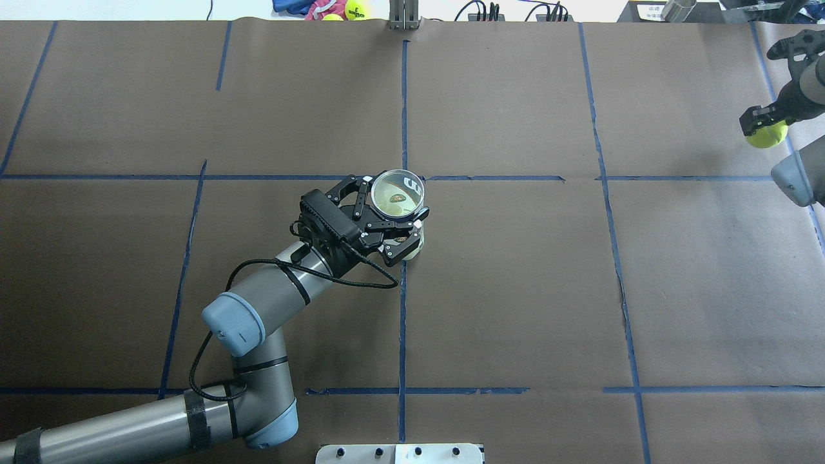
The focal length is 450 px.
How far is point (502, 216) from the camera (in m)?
0.868
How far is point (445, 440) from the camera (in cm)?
72.7
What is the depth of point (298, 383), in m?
0.756
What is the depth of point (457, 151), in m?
0.922
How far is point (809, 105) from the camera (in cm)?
72.2
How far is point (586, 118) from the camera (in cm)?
94.5
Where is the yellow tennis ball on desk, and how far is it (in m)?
(355, 9), 1.123 m
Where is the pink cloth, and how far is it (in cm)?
(339, 8), 114.8 cm
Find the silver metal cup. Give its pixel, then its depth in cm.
(675, 11), 107.5 cm
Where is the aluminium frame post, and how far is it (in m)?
(403, 15), 0.994 m
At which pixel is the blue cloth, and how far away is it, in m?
(302, 6), 1.170 m
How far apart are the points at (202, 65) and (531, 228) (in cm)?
78.6
